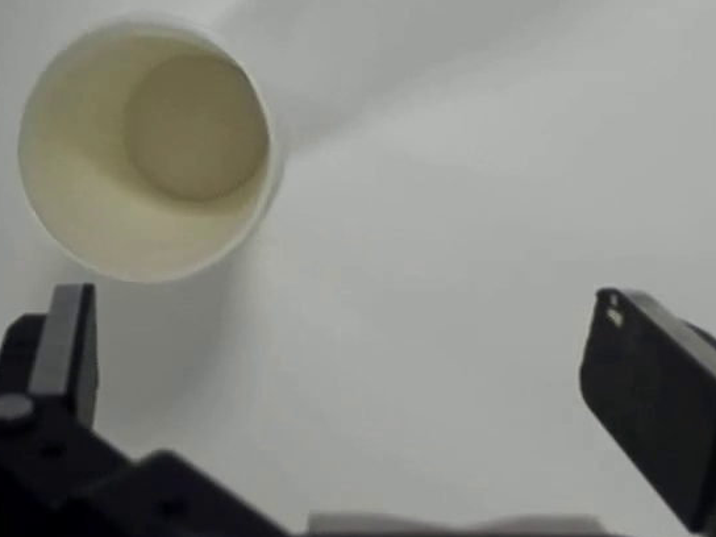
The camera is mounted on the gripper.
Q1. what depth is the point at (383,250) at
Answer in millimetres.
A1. 360 mm

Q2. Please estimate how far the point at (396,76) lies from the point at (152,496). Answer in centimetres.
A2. 27.3 cm

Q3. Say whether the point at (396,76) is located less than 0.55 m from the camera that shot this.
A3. yes

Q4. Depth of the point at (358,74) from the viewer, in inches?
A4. 13.5 in

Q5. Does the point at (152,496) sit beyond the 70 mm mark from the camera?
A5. yes

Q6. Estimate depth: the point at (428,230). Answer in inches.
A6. 14.1 in

